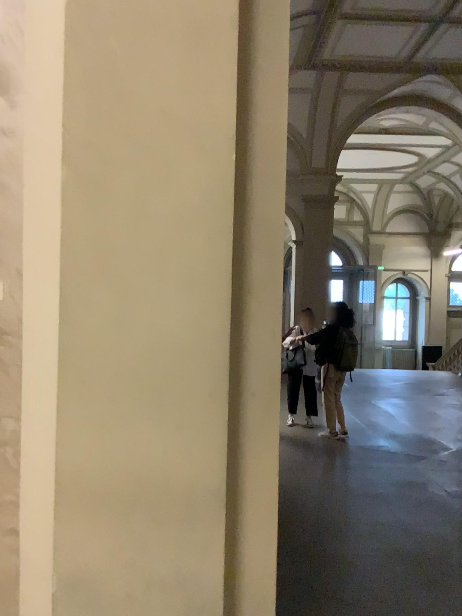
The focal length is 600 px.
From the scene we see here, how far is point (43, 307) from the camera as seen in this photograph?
82.0 inches

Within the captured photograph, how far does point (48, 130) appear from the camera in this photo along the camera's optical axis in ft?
6.73

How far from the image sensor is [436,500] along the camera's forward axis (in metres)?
4.88

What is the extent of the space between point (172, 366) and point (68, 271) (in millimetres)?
438

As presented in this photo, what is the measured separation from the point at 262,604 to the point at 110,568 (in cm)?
58

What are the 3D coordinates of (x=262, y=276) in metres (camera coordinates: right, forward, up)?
(0.11, 2.06, 0.11)

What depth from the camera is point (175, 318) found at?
74.1 inches

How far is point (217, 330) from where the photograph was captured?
6.18 feet

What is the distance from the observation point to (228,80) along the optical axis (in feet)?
6.18

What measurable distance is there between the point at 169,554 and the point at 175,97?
1.45 metres

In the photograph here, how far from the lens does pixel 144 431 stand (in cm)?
188

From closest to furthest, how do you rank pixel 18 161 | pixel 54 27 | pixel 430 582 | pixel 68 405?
pixel 68 405
pixel 54 27
pixel 18 161
pixel 430 582

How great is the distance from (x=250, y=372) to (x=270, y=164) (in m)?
0.72

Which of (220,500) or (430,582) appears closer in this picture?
(220,500)

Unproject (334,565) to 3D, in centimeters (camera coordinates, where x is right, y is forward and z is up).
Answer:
(62, 356, -155)

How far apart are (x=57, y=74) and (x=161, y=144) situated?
0.44 meters

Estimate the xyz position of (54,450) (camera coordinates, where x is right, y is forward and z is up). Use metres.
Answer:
(-0.59, 1.98, -0.48)

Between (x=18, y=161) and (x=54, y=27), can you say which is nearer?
(x=54, y=27)

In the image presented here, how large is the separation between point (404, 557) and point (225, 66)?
319 centimetres

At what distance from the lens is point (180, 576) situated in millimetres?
1885

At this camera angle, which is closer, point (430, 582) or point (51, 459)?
point (51, 459)

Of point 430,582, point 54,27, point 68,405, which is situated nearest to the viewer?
point 68,405

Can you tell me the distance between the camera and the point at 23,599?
6.87 feet
